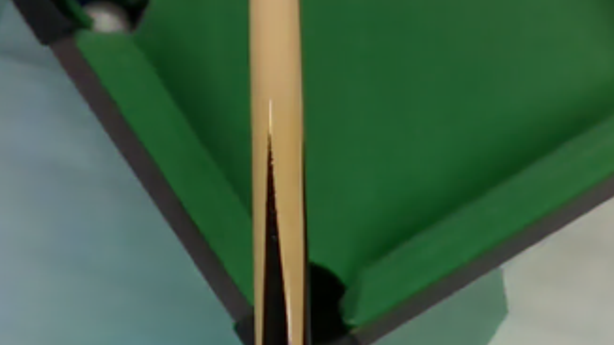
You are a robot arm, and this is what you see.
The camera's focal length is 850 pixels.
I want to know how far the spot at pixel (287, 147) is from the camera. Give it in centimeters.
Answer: Approximately 18.2 centimeters.
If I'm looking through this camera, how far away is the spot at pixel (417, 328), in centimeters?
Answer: Depth: 41.3 centimeters.
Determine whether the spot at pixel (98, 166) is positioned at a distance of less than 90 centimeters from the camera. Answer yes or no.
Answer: Yes.
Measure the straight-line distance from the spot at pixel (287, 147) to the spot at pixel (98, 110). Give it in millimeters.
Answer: About 163 millimeters, straight-line.
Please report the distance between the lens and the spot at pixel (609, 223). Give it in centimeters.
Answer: Somewhere near 41.6 centimeters.
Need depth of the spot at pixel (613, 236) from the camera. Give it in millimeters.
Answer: The spot at pixel (613, 236) sits about 417 millimeters away.
